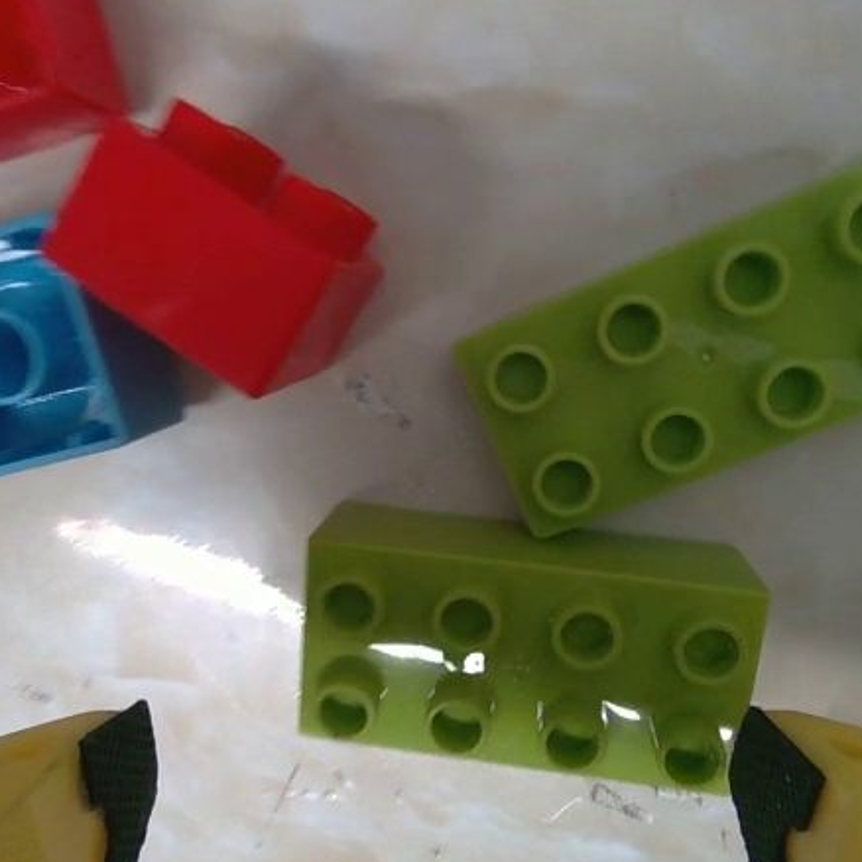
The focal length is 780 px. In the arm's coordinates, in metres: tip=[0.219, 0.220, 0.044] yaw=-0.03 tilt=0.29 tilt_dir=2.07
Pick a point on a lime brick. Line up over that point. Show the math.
Lime brick: at (532, 648)
Where the gripper would land: (455, 689)
Error right in the image ~ 0.011 m
Error up in the image ~ 0.005 m
Image right, in the arm's axes = (cos(yaw), sin(yaw)) = (cos(-0.03), sin(-0.03)) = (1.000, -0.030)
Image up, in the arm's axes = (-sin(yaw), cos(yaw)) = (0.030, 1.000)
Move = error right * image right + error up * image up = 0.011 * (1.000, -0.030) + 0.005 * (0.030, 1.000) = (0.011, 0.005) m
Target = tip + move = (0.219, 0.220) + (0.011, 0.005) = (0.230, 0.225) m
Distance to move = sqrt(0.011**2 + 0.005**2) = 0.012 m
Already lined up (within 0.02 m)? 0.012 < 0.02, so yes
